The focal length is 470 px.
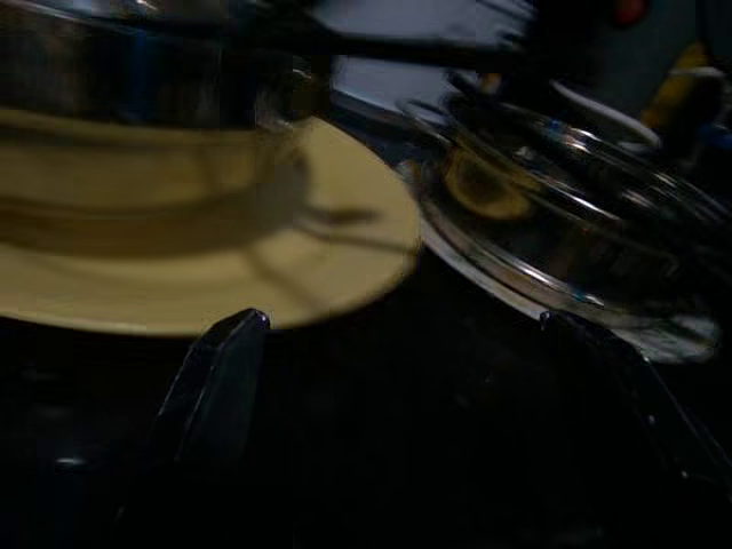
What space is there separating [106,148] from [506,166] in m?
0.17

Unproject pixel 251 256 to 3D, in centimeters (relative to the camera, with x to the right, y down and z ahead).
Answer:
(-4.7, -0.4, 18.7)

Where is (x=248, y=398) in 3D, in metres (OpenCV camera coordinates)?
(-0.024, 0.027, 0.095)

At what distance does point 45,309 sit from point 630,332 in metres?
0.24

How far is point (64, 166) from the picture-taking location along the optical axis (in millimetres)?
133

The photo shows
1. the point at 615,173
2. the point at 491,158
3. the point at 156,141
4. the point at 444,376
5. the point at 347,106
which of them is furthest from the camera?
the point at 347,106

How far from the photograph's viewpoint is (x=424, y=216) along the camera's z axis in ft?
0.86

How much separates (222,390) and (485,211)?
0.631ft

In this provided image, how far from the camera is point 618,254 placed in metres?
0.22

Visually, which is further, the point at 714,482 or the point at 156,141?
the point at 156,141

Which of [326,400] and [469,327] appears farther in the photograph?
[469,327]

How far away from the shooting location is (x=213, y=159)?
0.16 meters

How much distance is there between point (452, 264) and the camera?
245 millimetres

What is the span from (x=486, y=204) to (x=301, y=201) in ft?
0.31

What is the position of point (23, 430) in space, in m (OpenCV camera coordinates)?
(-0.081, 0.039, 0.109)

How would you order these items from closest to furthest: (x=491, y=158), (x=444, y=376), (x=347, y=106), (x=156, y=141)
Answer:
1. (x=156, y=141)
2. (x=444, y=376)
3. (x=491, y=158)
4. (x=347, y=106)

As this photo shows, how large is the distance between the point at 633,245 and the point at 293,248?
155 millimetres

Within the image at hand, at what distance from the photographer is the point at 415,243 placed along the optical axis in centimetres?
21.2

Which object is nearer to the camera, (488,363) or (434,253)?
(488,363)

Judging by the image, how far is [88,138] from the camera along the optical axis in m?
0.13

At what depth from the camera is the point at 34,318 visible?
0.361 feet

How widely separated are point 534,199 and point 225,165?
14.2 cm

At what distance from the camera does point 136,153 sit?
0.457 feet
